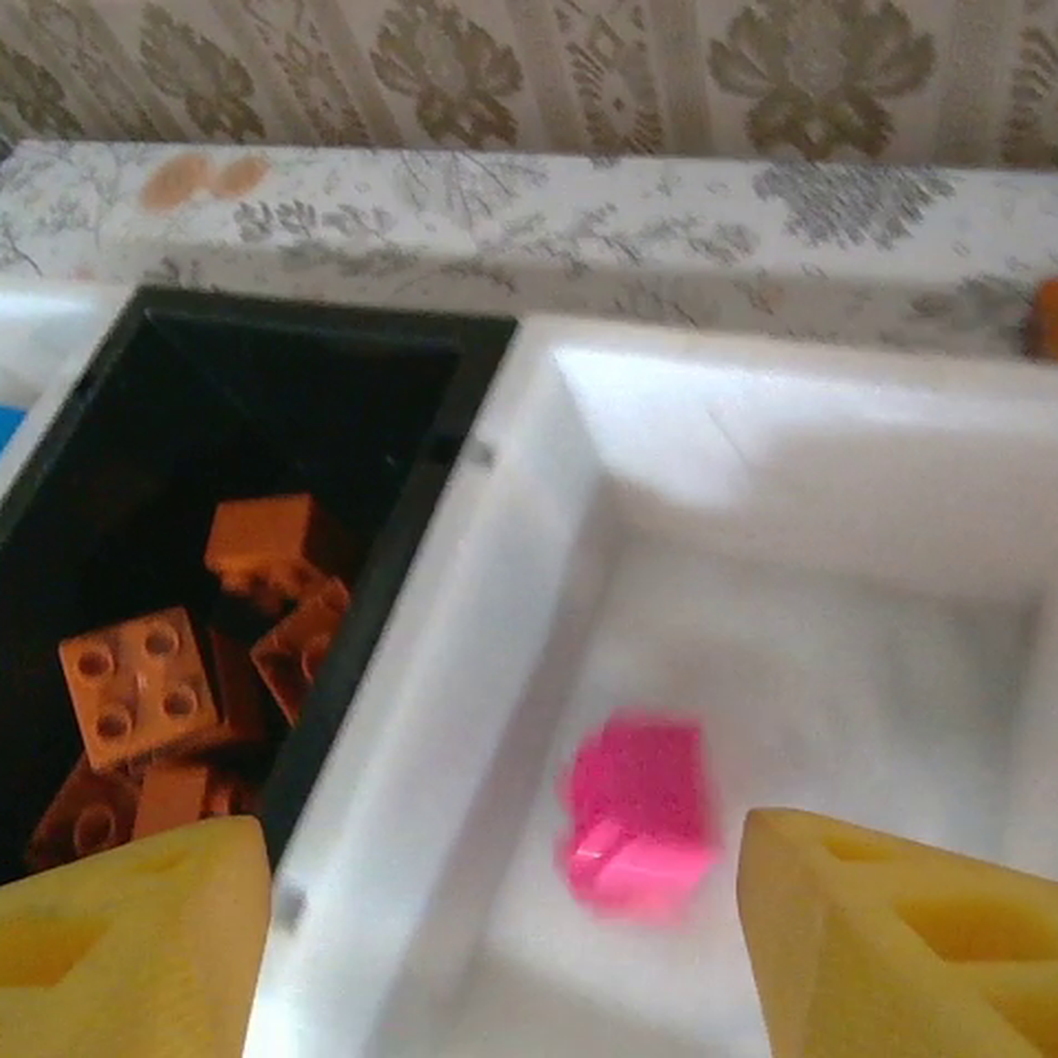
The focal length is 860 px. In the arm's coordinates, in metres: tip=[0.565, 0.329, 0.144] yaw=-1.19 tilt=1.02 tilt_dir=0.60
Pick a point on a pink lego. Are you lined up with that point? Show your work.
Pink lego: at (642, 847)
Going straight down, the gripper lands at: (677, 951)
Error right in the picture: about 0.002 m
Error up in the picture: about 0.014 m
Picture right, in the arm's axes = (cos(yaw), sin(yaw)) = (cos(-1.19), sin(-1.19)) = (0.372, -0.928)
Picture up, in the arm's axes = (-sin(yaw), cos(yaw)) = (0.928, 0.372)
Move = error right * picture right + error up * picture up = 0.002 * (0.372, -0.928) + 0.014 * (0.928, 0.372) = (0.014, 0.003) m
Goal = tip + move = (0.565, 0.329) + (0.014, 0.003) = (0.579, 0.332) m
Distance to move = sqrt(0.014^2 + 0.003^2) = 0.014 m
Lined up (within 0.02 m)? 0.014 < 0.02, so yes
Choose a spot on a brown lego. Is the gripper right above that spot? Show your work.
Brown lego: at (289, 655)
Going straight down, the gripper lands at: (677, 951)
Error right in the picture: about -0.090 m
Error up in the picture: about 0.073 m
Picture right, in the arm's axes = (cos(yaw), sin(yaw)) = (cos(-1.19), sin(-1.19)) = (0.372, -0.928)
Picture up, in the arm's axes = (-sin(yaw), cos(yaw)) = (0.928, 0.372)
Move = error right * picture right + error up * picture up = -0.090 * (0.372, -0.928) + 0.073 * (0.928, 0.372) = (0.034, 0.111) m
Goal = tip + move = (0.565, 0.329) + (0.034, 0.111) = (0.599, 0.440) m
Distance to move = sqrt(0.034^2 + 0.111^2) = 0.116 m
Lined up (within 0.02 m)? 0.116 >= 0.02, so no
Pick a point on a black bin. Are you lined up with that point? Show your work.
Black bin: at (214, 397)
Going straight down, the gripper lands at: (677, 951)
Error right in the picture: about -0.111 m
Error up in the picture: about 0.149 m
Picture right, in the arm's axes = (cos(yaw), sin(yaw)) = (cos(-1.19), sin(-1.19)) = (0.372, -0.928)
Picture up, in the arm's axes = (-sin(yaw), cos(yaw)) = (0.928, 0.372)
Move = error right * picture right + error up * picture up = -0.111 * (0.372, -0.928) + 0.149 * (0.928, 0.372) = (0.097, 0.158) m
Goal = tip + move = (0.565, 0.329) + (0.097, 0.158) = (0.662, 0.487) m
Distance to move = sqrt(0.097^2 + 0.158^2) = 0.185 m
Lined up (within 0.02 m)? 0.185 >= 0.02, so no
